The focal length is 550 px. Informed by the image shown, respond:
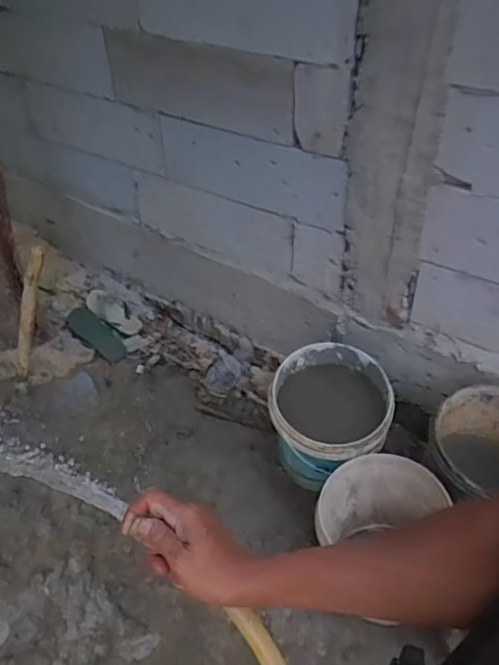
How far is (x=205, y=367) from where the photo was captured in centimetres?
186.9

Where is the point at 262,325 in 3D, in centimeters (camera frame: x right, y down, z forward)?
(4.1, -2.2, 173.8)

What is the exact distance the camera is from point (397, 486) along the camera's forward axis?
1352mm

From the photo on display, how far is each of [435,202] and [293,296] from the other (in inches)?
20.30

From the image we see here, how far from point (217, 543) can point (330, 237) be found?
3.441ft

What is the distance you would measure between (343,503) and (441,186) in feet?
2.605

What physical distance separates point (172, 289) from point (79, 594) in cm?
96.2

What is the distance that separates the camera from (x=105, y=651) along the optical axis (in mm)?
1253

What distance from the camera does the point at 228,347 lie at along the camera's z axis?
6.252 ft

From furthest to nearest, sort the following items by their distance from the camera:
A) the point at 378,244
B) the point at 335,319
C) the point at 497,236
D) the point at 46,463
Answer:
the point at 335,319
the point at 378,244
the point at 497,236
the point at 46,463

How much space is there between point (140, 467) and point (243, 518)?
0.363 m

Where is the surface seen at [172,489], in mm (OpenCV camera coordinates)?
(-233, 478, 1668)

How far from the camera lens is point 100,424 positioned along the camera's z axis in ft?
5.637

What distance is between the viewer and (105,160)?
5.585 ft

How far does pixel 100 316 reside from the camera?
6.540 ft

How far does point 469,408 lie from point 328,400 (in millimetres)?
372

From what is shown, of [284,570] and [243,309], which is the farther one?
[243,309]

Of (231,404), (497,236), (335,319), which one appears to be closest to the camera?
(497,236)

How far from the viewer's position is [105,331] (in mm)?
1960

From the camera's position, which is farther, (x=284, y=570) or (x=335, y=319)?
(x=335, y=319)

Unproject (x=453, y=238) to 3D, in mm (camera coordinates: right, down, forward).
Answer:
(457, -210, 1229)

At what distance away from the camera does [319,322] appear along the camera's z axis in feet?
5.237

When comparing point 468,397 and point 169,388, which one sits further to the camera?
point 169,388
